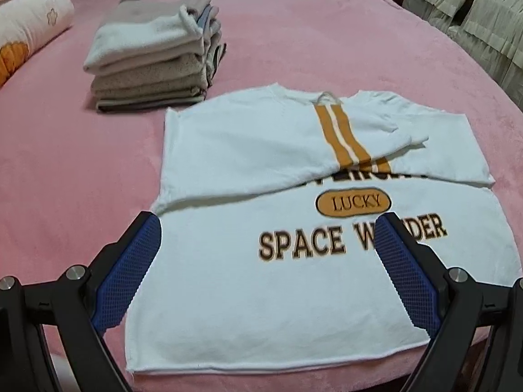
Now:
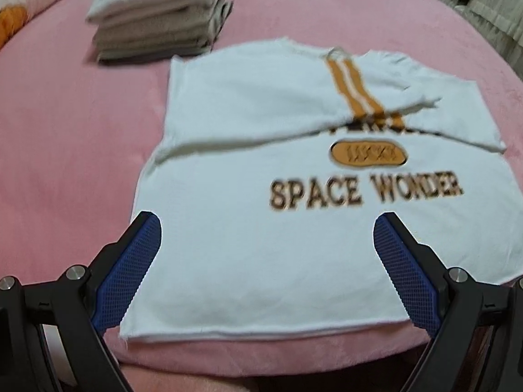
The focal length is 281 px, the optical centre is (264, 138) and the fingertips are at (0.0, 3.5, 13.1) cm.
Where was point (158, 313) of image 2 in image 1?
[161, 351]
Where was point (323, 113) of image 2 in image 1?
[309, 164]
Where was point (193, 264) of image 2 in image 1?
[190, 310]
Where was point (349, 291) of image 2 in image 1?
[332, 332]
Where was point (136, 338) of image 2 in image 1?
[141, 372]
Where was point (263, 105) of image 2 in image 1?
[253, 157]
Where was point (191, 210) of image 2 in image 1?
[187, 262]
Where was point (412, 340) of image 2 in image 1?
[395, 372]
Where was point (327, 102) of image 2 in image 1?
[314, 152]
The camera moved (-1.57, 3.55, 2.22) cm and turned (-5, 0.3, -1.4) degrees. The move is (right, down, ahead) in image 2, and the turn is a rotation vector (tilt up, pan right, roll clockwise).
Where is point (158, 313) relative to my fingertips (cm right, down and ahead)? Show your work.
Match in image 1: (161, 351)
Lens distortion: too large to triangulate
Depth ≈ 19.0 cm
Right of the camera ≈ -8.9 cm
Down from the camera ≈ 14.8 cm
From the fingertips = (right, down, depth) − fingertips = (-8.9, 14.8, 19.0) − (0.0, 3.5, 13.1) = (-8.9, 11.3, 5.9) cm
Between the fingers? no
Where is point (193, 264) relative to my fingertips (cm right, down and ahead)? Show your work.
Match in image 1: (190, 310)
Lens distortion: too large to triangulate
Depth ≈ 22.1 cm
Right of the camera ≈ -6.2 cm
Down from the camera ≈ 10.9 cm
From the fingertips = (right, down, depth) − fingertips = (-6.2, 10.9, 22.1) − (0.0, 3.5, 13.1) = (-6.2, 7.4, 9.0) cm
Between the fingers? no
